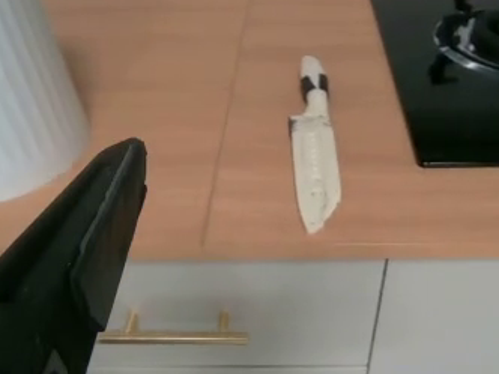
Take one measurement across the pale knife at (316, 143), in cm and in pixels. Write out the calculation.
Real size ~ 4.2 cm
Edges: (292, 147), (336, 141)
Size in pixels = sqrt((336 - 292)**2 + (147 - 141)**2) = 44 px
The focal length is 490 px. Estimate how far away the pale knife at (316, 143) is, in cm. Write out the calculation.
Distance = focal length * real size / size in pixels = 490 * 4.2 / 44 = 46.8 cm
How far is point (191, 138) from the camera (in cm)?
50.0
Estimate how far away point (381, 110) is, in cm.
53.1
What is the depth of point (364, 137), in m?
0.496
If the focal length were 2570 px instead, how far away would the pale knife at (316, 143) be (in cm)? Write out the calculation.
Distance = focal length * real size / size in pixels = 2570 * 4.2 / 44 = 245.3 cm
